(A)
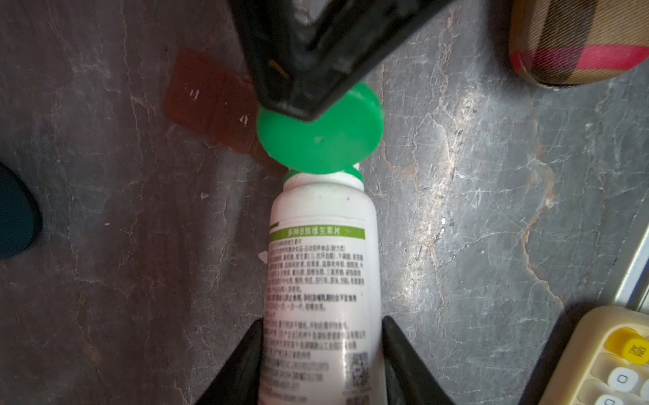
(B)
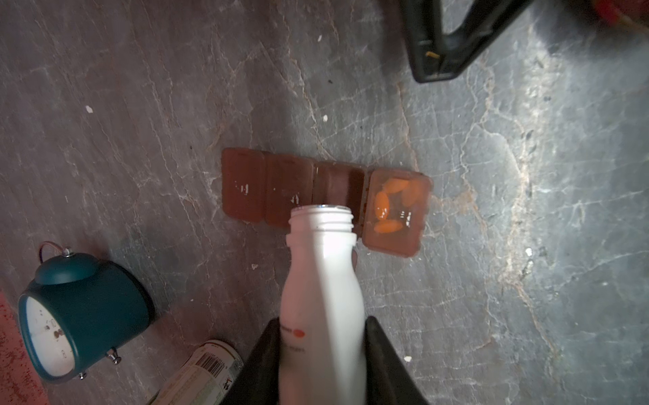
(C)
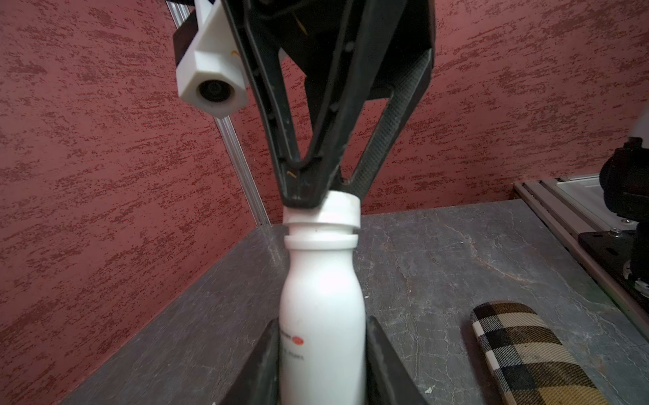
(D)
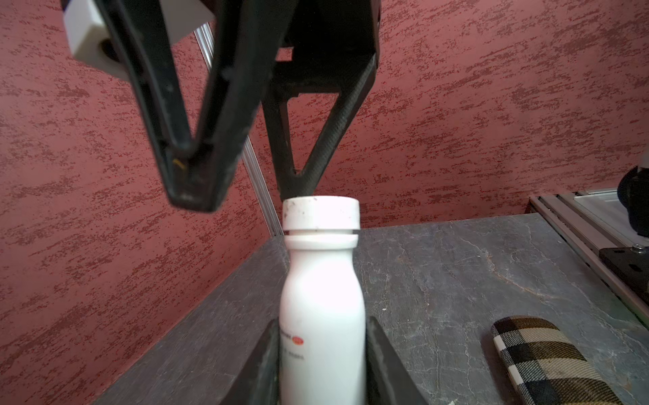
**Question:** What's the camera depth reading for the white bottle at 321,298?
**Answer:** 7.7 cm

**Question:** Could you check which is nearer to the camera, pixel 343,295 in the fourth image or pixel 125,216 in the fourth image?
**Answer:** pixel 343,295 in the fourth image

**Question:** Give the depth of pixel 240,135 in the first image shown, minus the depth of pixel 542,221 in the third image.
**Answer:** -25.2 cm

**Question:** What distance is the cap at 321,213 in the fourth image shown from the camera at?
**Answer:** 8.0 cm

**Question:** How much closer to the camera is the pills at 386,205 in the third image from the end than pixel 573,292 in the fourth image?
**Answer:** 18.3 cm

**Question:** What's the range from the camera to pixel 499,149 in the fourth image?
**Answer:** 50.8 cm

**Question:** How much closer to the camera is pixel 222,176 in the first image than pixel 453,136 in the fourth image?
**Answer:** 37.2 cm

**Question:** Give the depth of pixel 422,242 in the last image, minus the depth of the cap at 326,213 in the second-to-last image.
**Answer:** 41.1 cm

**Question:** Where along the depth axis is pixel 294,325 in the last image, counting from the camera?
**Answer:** 7.8 cm

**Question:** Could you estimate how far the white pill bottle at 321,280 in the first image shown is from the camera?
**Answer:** 7.8 cm

